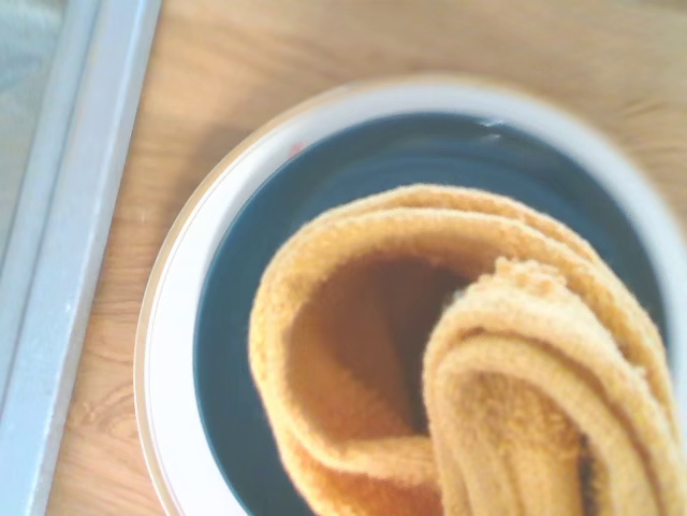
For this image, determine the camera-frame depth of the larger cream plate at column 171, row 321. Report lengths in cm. About 28 centimetres
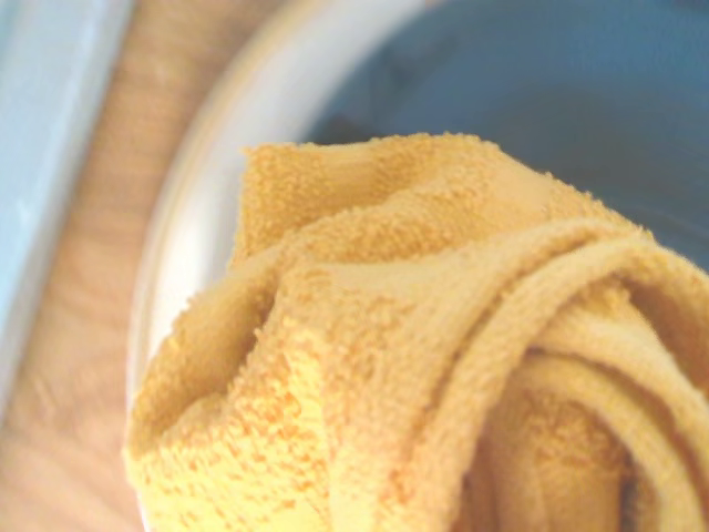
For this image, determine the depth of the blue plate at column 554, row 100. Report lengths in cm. About 19 centimetres
